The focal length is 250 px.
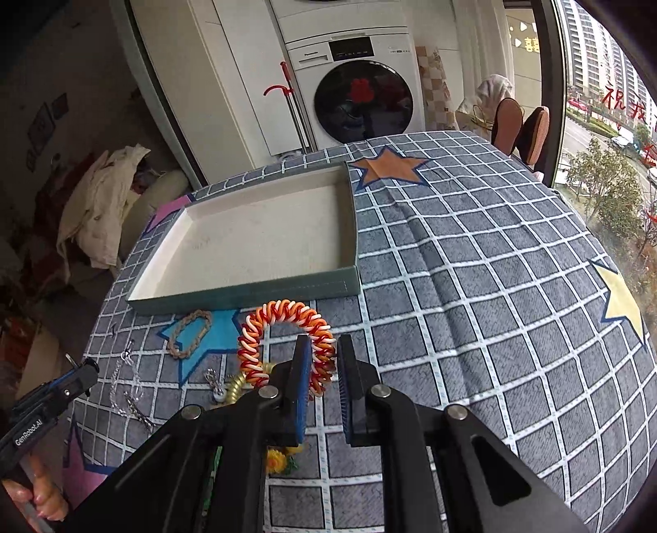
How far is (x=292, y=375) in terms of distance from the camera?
3.30 inches

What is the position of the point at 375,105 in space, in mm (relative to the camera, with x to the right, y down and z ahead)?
(266, -862, 1014)

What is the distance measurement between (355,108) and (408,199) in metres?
1.05

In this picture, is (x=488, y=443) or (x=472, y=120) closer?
(x=488, y=443)

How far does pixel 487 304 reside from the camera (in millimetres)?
179

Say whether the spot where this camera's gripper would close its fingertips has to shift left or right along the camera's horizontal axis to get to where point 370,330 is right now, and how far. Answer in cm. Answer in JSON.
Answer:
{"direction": "right", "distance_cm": 3.7}

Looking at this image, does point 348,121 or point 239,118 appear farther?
point 348,121

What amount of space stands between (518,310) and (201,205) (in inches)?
18.07

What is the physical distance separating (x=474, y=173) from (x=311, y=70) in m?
1.05

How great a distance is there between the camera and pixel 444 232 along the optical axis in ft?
0.79

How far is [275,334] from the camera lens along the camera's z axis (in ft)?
0.70

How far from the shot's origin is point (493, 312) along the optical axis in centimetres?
17.3

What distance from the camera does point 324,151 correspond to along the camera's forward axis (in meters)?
0.46

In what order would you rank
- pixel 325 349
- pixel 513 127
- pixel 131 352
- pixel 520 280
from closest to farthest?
pixel 325 349, pixel 520 280, pixel 131 352, pixel 513 127

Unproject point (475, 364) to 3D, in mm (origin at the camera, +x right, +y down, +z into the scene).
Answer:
(111, 61, 152)

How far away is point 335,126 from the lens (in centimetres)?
111.6

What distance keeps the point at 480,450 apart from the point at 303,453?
0.441 feet

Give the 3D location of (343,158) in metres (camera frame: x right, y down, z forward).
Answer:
(0.039, -0.220, 0.418)

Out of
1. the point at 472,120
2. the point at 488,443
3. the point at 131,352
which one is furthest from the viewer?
the point at 472,120

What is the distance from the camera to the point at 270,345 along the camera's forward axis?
209mm

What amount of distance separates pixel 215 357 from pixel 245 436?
180mm

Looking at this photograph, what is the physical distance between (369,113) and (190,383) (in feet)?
4.29

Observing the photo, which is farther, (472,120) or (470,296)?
(472,120)

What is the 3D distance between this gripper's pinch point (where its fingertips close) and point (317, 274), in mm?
81

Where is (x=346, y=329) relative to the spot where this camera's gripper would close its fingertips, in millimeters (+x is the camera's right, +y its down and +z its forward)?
(19, 3, 72)

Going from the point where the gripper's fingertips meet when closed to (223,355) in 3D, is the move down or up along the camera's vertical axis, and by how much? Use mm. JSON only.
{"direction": "down", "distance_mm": 33}

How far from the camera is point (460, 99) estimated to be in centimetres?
99.7
